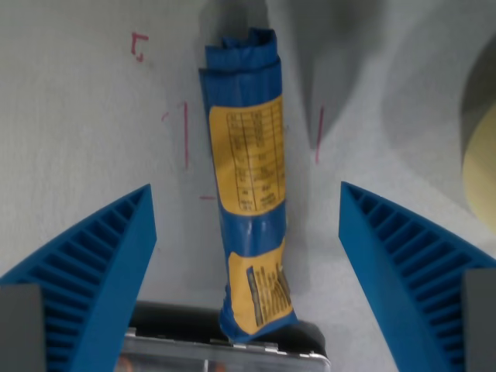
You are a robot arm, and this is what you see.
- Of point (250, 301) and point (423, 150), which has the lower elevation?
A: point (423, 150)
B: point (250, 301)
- A: point (423, 150)
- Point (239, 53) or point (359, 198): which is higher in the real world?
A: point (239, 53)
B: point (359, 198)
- B: point (359, 198)
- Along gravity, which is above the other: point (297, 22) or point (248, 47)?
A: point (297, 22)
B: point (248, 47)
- B: point (248, 47)
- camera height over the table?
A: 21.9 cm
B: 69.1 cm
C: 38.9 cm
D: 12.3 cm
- A: 21.9 cm
